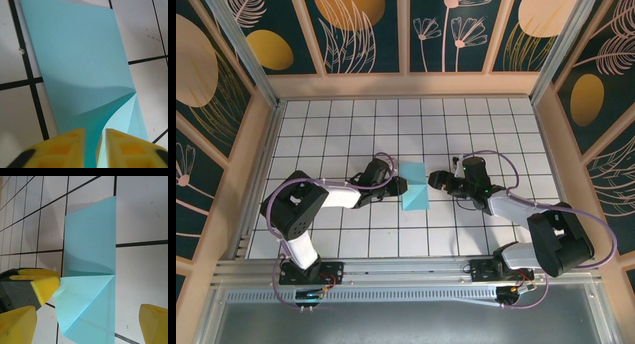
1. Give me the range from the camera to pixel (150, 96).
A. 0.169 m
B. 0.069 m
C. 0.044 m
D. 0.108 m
A
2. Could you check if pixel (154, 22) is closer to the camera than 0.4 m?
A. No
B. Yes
B
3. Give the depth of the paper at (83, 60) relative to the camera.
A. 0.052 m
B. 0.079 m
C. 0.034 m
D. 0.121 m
D
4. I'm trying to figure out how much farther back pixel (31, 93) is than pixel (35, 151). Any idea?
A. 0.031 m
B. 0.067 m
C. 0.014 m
A
